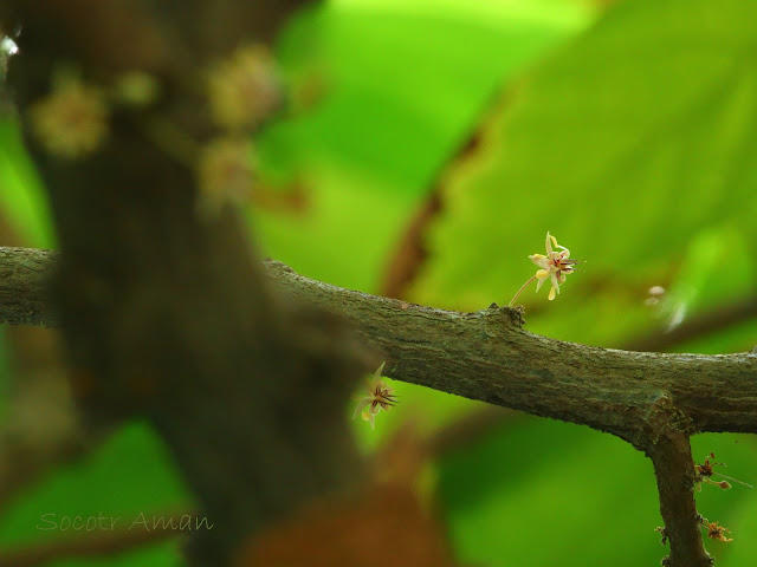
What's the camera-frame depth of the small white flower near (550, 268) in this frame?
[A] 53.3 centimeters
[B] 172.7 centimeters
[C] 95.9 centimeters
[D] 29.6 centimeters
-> D
